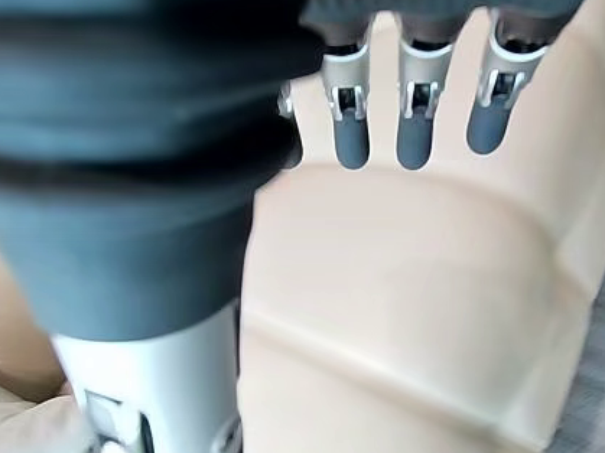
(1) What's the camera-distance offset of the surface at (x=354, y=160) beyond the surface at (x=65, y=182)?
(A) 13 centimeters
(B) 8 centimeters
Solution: A
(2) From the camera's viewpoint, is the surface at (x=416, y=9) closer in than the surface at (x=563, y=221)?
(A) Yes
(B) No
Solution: A
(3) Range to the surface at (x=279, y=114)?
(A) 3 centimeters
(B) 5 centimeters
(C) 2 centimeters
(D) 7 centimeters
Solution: D
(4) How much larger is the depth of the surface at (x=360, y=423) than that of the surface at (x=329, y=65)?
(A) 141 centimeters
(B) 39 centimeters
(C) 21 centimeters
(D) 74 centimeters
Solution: C
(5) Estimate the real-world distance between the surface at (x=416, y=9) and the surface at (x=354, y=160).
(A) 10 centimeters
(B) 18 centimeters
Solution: A
